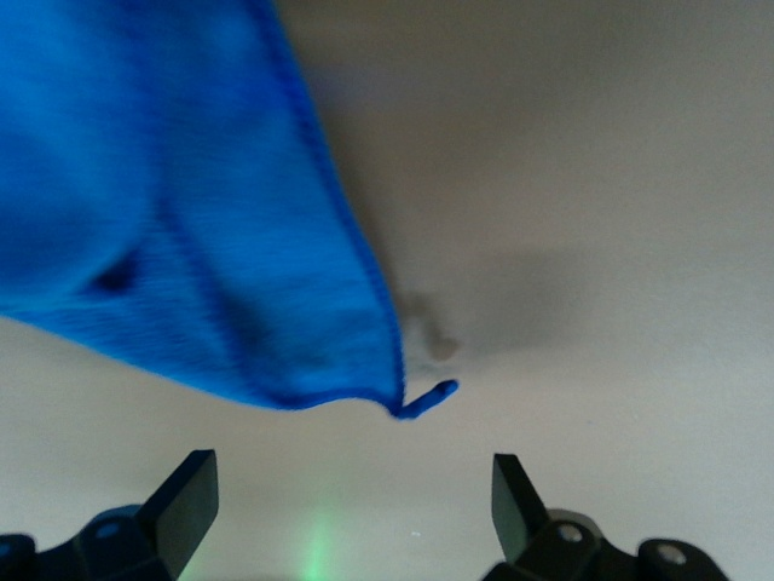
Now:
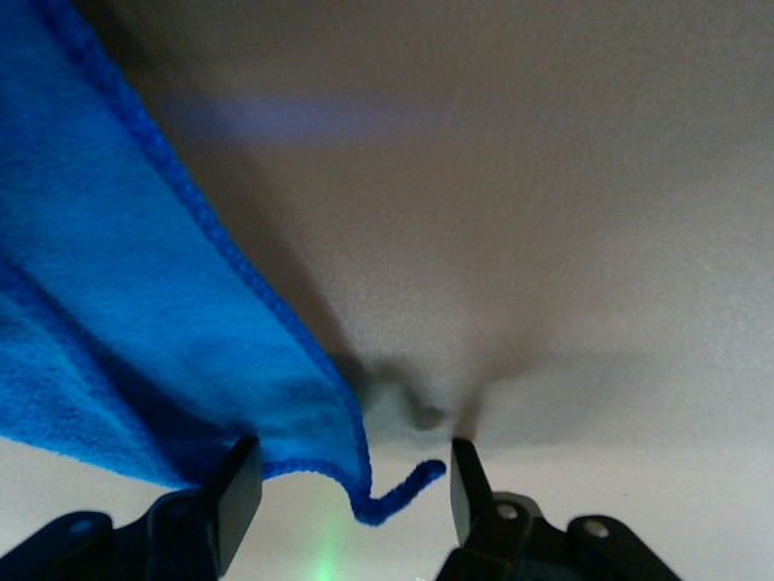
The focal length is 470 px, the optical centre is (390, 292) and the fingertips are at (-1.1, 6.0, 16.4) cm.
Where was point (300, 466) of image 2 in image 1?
[341, 395]
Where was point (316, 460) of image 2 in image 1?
[354, 388]
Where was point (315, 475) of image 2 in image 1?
[352, 401]
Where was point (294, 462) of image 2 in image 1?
[336, 391]
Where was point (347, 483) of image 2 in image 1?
[383, 399]
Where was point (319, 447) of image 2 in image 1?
[359, 375]
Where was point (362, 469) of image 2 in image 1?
[398, 385]
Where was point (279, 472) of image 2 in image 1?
[324, 400]
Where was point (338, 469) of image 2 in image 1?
[374, 391]
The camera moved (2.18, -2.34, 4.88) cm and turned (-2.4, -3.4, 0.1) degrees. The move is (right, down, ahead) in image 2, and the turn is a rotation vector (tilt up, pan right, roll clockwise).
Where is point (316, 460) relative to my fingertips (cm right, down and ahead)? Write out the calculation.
In image 1: (354, 388)
Lens distortion: small
Without the rotation = (354, 388) rotated by (2.4, 3.4, -0.1) degrees = (382, 367)
Shift in y = 367 - 460 = -93 px
Pixels from centre = 367 - 292 = 75 px
Depth = (focal length * move down - pixels from centre * move ahead) / shift = (470 * (-2.34) - 75 * 4.88) / (-93) = (-1099.8 - 366) / (-93) = -1465.8 / (-93) = 15.8 cm
Right of the camera = (x - centre x) * depth / focal length = (316 - 390) * 15.8 / 470 = -2.5 cm
Down from the camera = (y - centre y) * depth / focal length = (460 - 292) * 15.8 / 470 = 5.6 cm
Offset = (right, down, depth) - fingertips = (-2.5, 5.6, 15.8) - (-1.1, 6.0, 16.4) = (-1.4, -0.4, -0.6) cm
Between the fingers? yes
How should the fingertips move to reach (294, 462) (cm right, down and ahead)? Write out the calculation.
In image 1: (336, 391)
Lens distortion: small
Without the rotation = (336, 391) rotated by (2.4, 3.4, -0.1) degrees = (365, 370)
Shift in y = 370 - 462 = -92 px
Pixels from centre = 370 - 292 = 78 px
Depth = (focal length * move down - pixels from centre * move ahead) / shift = (470 * (-2.34) - 78 * 4.88) / (-92) = (-1099.8 - 380.64) / (-92) = -1480.44 / (-92) = 16.1 cm
Right of the camera = (x - centre x) * depth / focal length = (294 - 390) * 16.1 / 470 = -3.3 cm
Down from the camera = (y - centre y) * depth / focal length = (462 - 292) * 16.1 / 470 = 5.8 cm
Offset = (right, down, depth) - fingertips = (-3.3, 5.8, 16.1) - (-1.1, 6.0, 16.4) = (-2.2, -0.2, -0.3) cm
Between the fingers? maybe
